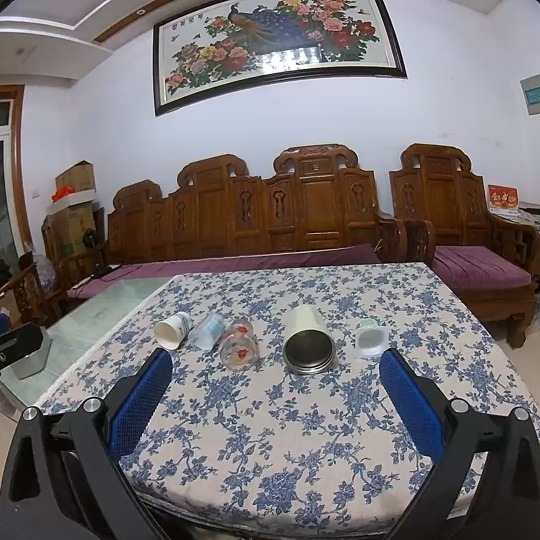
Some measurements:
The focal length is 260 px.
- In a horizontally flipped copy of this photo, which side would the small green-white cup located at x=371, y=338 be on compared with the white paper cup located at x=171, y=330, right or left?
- left
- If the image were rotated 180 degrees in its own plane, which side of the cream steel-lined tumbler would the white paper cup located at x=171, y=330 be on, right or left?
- right
